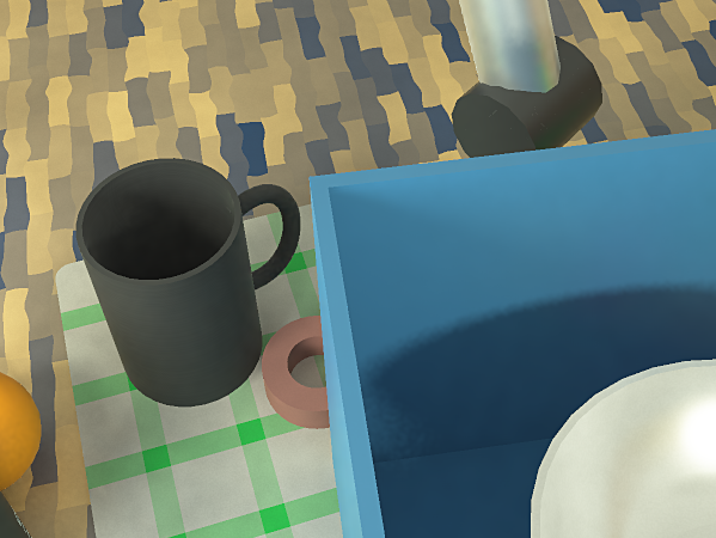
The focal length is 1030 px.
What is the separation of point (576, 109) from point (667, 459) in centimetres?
20.5

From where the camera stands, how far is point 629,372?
0.495 m

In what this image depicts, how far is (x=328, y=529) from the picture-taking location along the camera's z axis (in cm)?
51.6

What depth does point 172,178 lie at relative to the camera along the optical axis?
1.716 ft

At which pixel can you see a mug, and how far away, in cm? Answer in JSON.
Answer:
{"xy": [194, 311], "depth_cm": 49.2}

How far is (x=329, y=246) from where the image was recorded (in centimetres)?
34.2

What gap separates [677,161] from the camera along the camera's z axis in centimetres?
37.4

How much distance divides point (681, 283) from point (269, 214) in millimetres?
279

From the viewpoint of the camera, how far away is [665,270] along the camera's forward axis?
0.429 metres

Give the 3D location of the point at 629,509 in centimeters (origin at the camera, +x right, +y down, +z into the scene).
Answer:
(9.7, 8.6, 37.0)

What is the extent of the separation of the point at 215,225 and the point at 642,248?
0.756 feet

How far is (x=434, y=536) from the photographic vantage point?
1.670 feet

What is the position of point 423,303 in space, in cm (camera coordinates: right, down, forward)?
(2.7, 1.4, 42.3)

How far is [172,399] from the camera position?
55.3 cm
